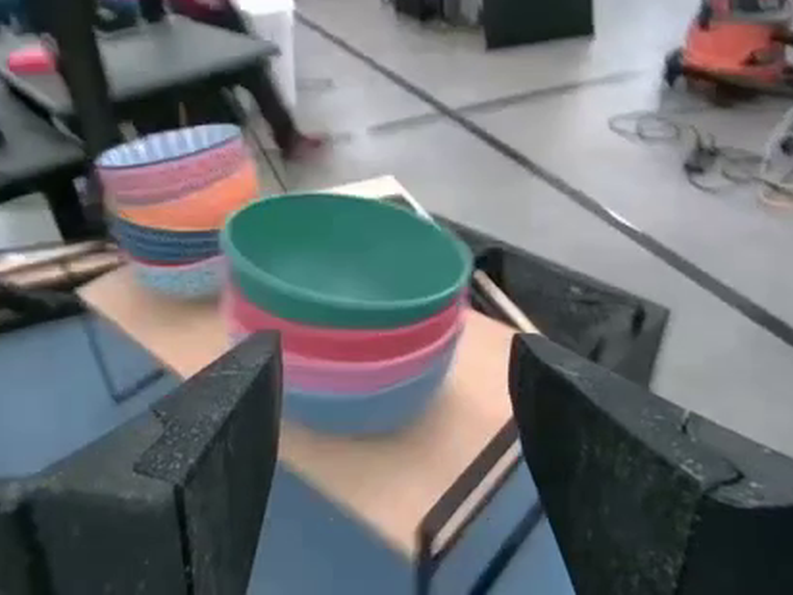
the green bowl seen at (343, 264) side-to-side offset from the jaws - 0.9 cm left.
the light blue bowl seen at (378, 413) depth along approach from the gripper tips - 21.9 cm.
Cam view up-or-down from the gripper's centerline for the light blue bowl seen at (378, 413) - Down.
